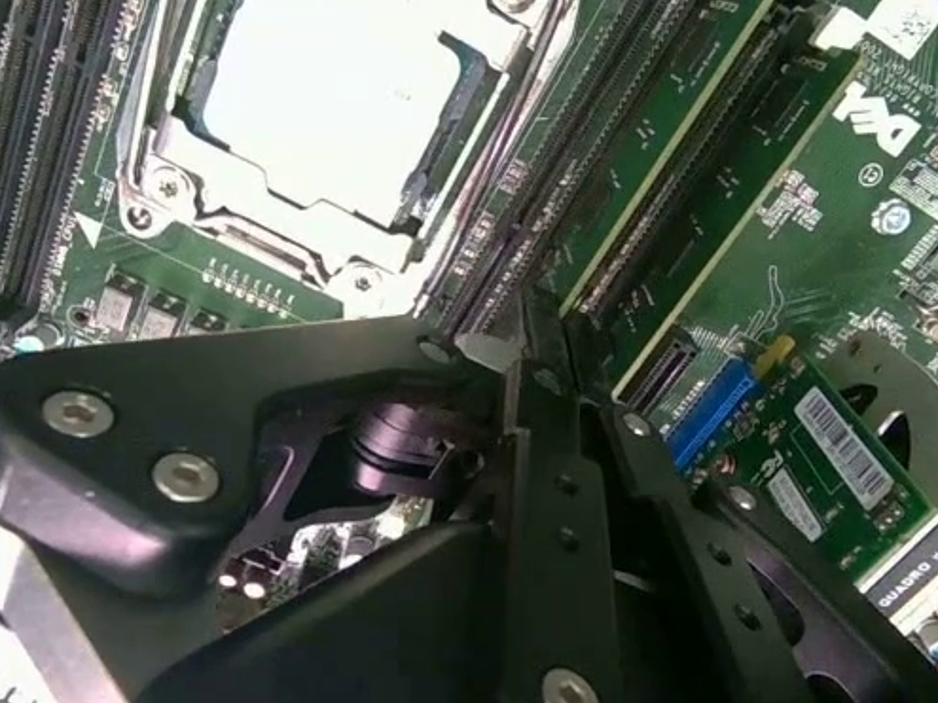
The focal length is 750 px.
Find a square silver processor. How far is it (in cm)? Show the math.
Position in the image: (364, 65)
Endpoints: (187, 12), (517, 135)
Size in pixels = sqrt((517 - 187)^2 + (135 - 12)^2) = 352 px
True size: about 6.9 cm
Depth = focal length * true size / size in pixels = 750 * 6.9 / 352 = 14.7 cm
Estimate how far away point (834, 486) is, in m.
0.140
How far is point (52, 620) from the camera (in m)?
0.067
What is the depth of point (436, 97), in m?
0.151
